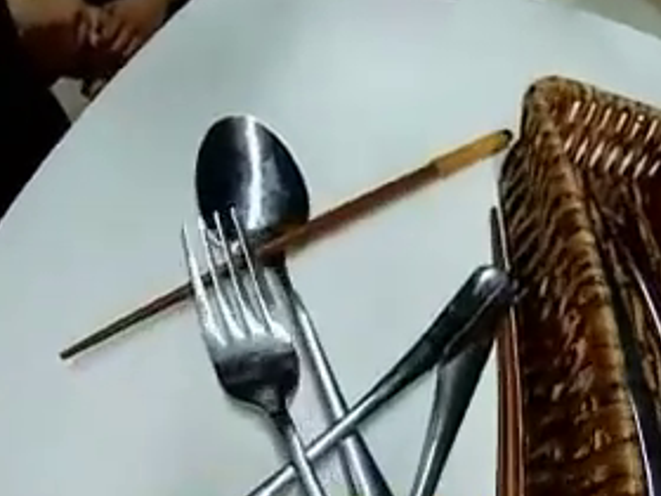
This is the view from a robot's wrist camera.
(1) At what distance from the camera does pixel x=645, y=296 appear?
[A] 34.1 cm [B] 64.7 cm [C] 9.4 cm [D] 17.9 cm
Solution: [D] 17.9 cm
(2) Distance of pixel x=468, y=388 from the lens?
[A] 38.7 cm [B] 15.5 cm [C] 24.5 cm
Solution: [B] 15.5 cm
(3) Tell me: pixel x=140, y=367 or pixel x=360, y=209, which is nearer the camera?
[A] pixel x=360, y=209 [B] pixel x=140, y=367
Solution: [B] pixel x=140, y=367
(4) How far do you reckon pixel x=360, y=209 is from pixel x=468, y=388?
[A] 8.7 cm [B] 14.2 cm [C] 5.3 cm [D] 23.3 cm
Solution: [A] 8.7 cm
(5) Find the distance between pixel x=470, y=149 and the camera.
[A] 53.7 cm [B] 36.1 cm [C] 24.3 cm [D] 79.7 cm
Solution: [C] 24.3 cm
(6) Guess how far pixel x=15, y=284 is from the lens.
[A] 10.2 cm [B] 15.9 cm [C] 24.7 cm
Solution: [B] 15.9 cm
